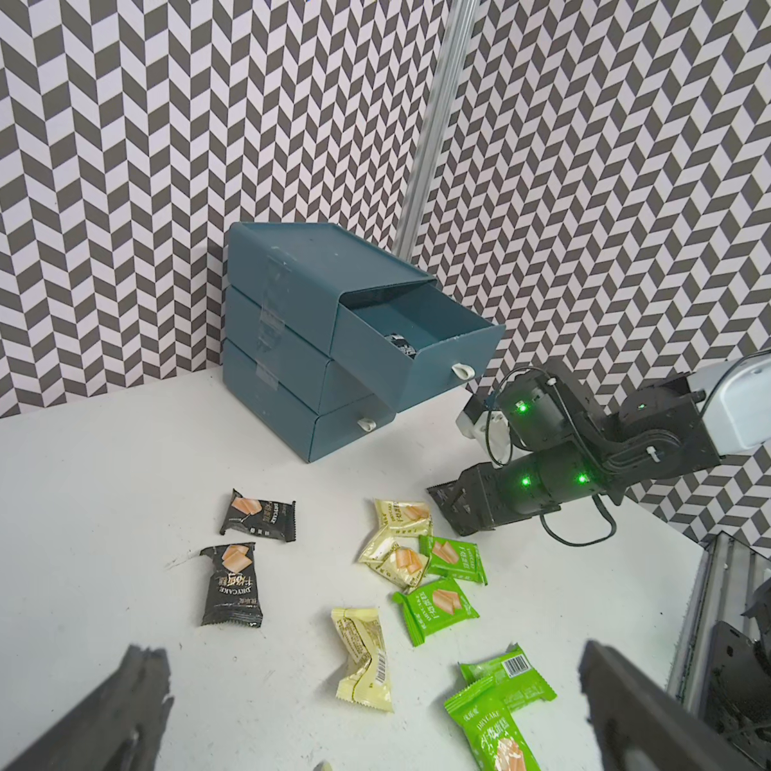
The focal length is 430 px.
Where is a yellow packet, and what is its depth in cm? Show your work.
Pixel: (403, 515)
Edges: (379, 516), (431, 520)
Size in pixels = sqrt((431 - 379)**2 + (520 - 516)**2) = 52 px
Real size ~ 6.5 cm
Depth = focal length * real size / size in pixels = 430 * 6.5 / 52 = 53.8 cm
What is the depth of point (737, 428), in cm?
32.4
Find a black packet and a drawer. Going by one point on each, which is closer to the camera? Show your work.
Black packet: at (258, 518), depth ~ 48.0 cm
Drawer: at (284, 354), depth ~ 53.7 cm
Comparison: 48.0 < 53.7
Closer to the camera: black packet
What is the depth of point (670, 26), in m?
0.57
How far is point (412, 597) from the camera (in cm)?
44.5
